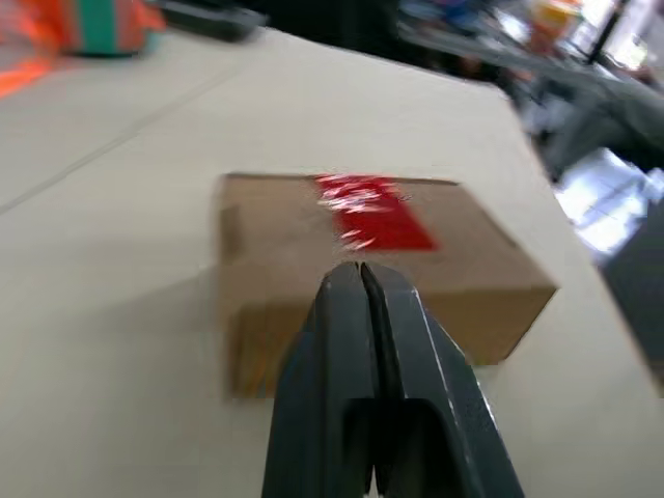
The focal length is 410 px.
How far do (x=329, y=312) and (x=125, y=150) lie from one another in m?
0.291

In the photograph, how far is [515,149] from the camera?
44.9 centimetres

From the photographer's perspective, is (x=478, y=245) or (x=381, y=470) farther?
(x=478, y=245)

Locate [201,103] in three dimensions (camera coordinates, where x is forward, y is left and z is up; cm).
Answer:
(39.7, 12.6, 14.4)

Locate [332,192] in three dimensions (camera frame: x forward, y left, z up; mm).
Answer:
(190, 0, 27)

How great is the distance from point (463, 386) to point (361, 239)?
0.345ft

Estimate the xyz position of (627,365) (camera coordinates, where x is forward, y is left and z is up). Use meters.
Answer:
(0.208, -0.153, -0.060)

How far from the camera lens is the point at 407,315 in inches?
2.72

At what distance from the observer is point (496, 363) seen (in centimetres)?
19.3

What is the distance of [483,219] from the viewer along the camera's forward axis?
0.199 metres

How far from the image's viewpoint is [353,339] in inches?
2.54

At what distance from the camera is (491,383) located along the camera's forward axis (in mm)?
184

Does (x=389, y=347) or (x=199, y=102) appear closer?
(x=389, y=347)

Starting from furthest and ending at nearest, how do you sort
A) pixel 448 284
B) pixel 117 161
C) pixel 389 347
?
1. pixel 117 161
2. pixel 448 284
3. pixel 389 347

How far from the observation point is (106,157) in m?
0.291

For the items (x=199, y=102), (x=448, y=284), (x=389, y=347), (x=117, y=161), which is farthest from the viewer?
(x=199, y=102)

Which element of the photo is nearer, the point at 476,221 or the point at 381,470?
the point at 381,470

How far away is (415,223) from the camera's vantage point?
0.181 meters

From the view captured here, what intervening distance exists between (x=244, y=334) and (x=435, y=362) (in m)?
0.081

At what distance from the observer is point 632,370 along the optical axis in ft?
0.675

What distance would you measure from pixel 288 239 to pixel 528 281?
96 millimetres

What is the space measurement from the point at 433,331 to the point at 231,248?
0.092 metres

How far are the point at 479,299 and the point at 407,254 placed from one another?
32 millimetres
